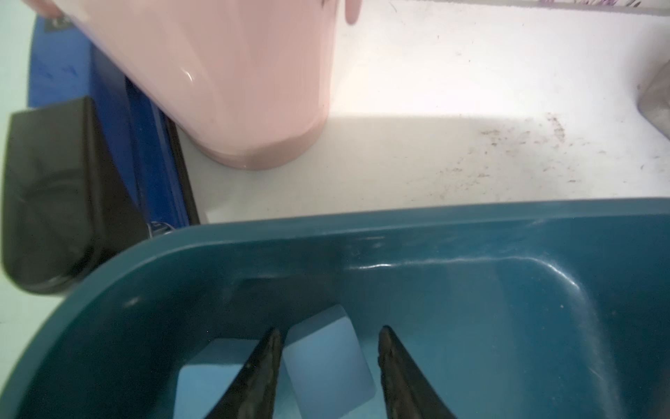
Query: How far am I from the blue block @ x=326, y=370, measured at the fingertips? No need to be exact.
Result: about 1 cm
